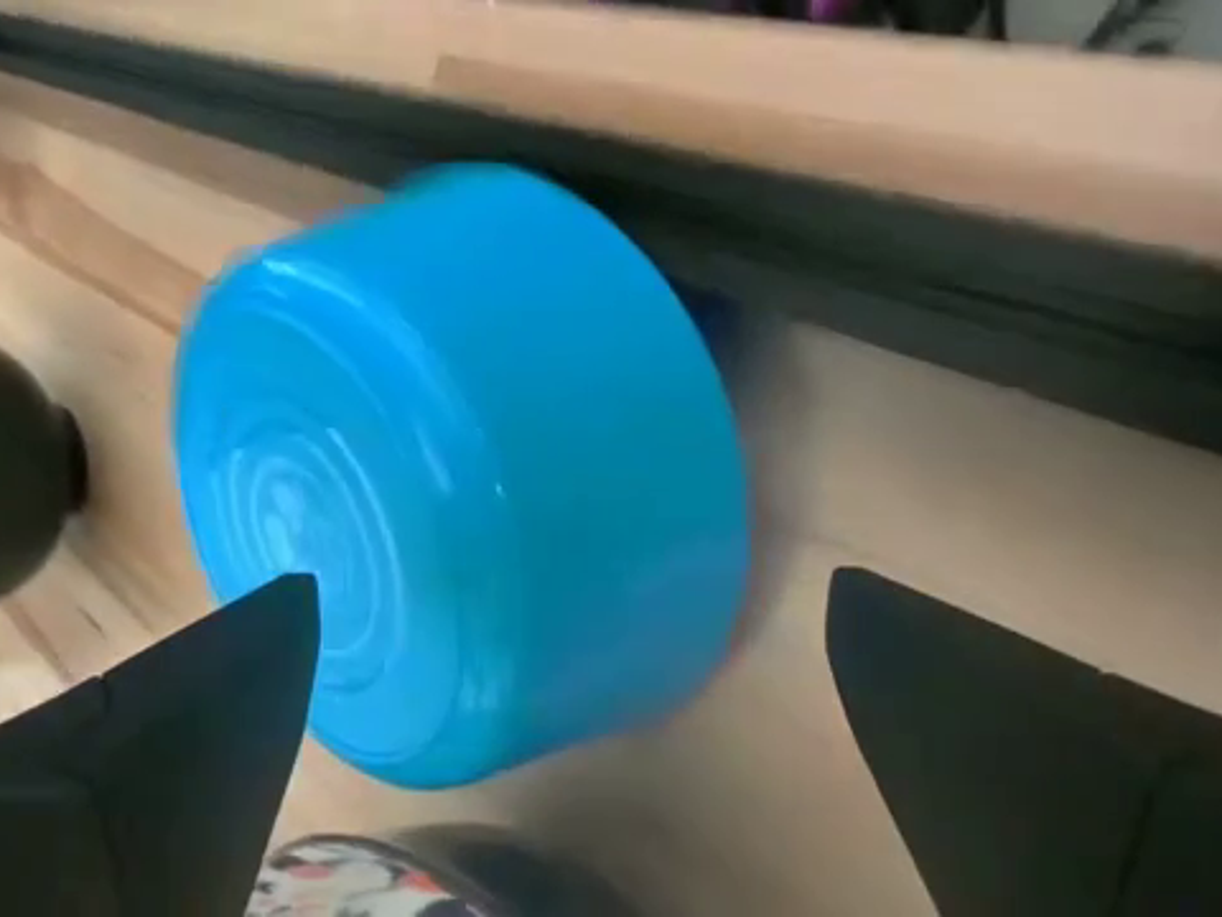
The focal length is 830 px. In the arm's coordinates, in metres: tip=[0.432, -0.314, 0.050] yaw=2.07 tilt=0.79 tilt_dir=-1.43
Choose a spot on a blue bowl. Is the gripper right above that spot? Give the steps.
Blue bowl: pixel (459, 441)
Spot straight below the gripper: (613, 592)
Error right in the picture: about -0.015 m
Error up in the picture: about 0.021 m
Picture right, in the arm's axes = (cos(yaw), sin(yaw)) = (cos(2.07), sin(2.07)) = (-0.479, 0.878)
Picture up, in the arm's axes = (-sin(yaw), cos(yaw)) = (-0.878, -0.479)
Move = error right * picture right + error up * picture up = -0.015 * (-0.479, 0.878) + 0.021 * (-0.878, -0.479) = (-0.011, -0.023) m
New position = tip + move = (0.432, -0.314) + (-0.011, -0.023) = (0.421, -0.337) m
Length of the move = sqrt((-0.011)^2 + (-0.023)^2) = 0.025 m
Lined up (within 0.02 m)? 0.025 >= 0.02, so no
